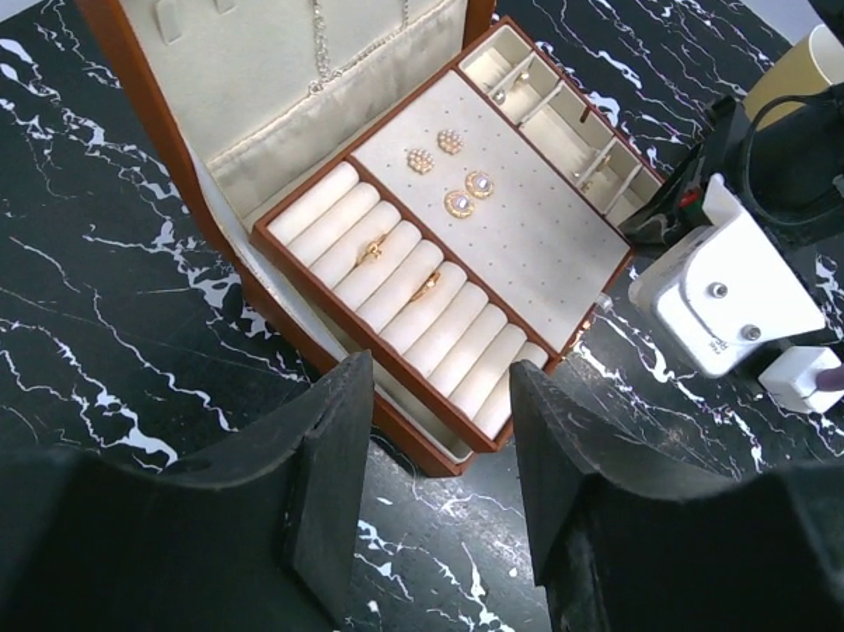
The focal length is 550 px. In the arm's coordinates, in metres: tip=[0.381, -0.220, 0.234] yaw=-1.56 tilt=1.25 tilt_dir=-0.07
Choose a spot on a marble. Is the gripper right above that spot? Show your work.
Marble: pixel (138, 358)
Where the gripper would land: (358, 452)
Error right in the image ≈ -0.137 m
Error up in the image ≈ 0.049 m
Image right, in the arm's axes = (cos(yaw), sin(yaw)) = (cos(-1.56), sin(-1.56)) = (0.011, -1.000)
Image up, in the arm's axes = (-sin(yaw), cos(yaw)) = (1.000, 0.011)
Move = error right × image right + error up × image up = -0.137 × (0.011, -1.000) + 0.049 × (1.000, 0.011) = (0.047, 0.138) m
New position = tip + move = (0.381, -0.220) + (0.047, 0.138) = (0.428, -0.082) m
Length of the move = √(0.047² + 0.138²) = 0.146 m
Lined up (within 0.02 m)? 0.146 ≥ 0.02, so no
